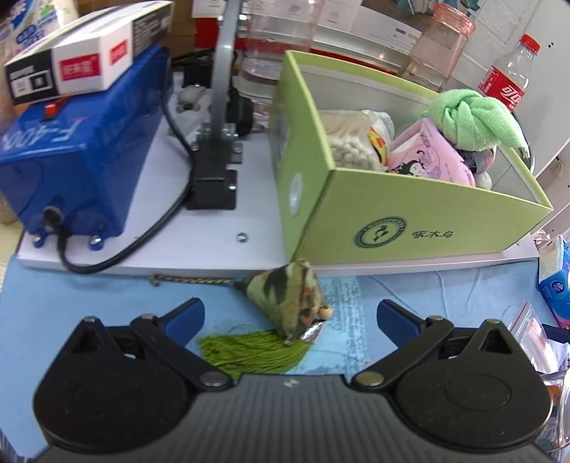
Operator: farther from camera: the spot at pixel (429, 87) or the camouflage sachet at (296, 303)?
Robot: The spot at pixel (429, 87) is further.
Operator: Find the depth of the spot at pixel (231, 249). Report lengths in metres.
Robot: Roughly 0.171 metres from the viewpoint.
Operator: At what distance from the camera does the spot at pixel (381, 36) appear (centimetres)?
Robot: Close to 27.7 centimetres.
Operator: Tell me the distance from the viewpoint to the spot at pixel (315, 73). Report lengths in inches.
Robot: Roughly 7.9 inches from the viewpoint.
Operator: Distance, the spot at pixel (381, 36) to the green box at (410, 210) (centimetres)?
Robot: My estimate is 30.6 centimetres.
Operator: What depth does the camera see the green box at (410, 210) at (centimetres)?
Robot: Depth: 13.8 centimetres.
